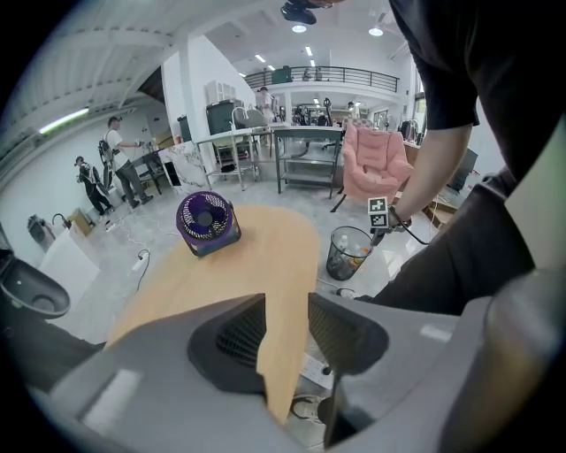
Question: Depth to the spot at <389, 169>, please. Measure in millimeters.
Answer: About 1054 mm.

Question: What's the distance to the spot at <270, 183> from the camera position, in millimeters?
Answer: About 1996 mm.

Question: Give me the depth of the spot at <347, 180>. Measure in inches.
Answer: About 44.7 in.

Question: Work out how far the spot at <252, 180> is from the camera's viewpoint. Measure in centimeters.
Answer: About 212.6 cm.

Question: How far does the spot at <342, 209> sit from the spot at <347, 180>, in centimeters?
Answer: About 35.6 cm.

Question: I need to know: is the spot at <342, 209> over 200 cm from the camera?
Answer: No.

